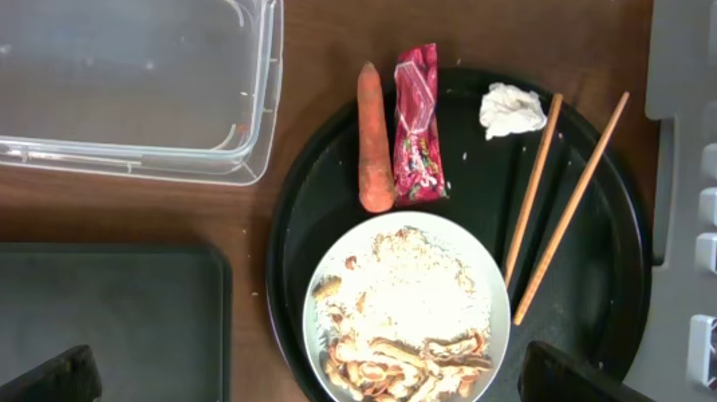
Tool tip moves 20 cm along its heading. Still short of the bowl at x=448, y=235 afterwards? Yes
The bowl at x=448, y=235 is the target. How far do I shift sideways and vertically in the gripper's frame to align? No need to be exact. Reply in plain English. The alignment correction needed for the bowl at x=448, y=235 in the tool frame is 12 cm right and 12 cm down.
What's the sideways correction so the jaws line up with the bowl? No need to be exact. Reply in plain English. The side-to-side move that centers the gripper on the bowl is 12 cm right.
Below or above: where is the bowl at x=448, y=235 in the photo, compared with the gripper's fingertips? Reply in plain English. The bowl at x=448, y=235 appears above the gripper's fingertips in the photo.
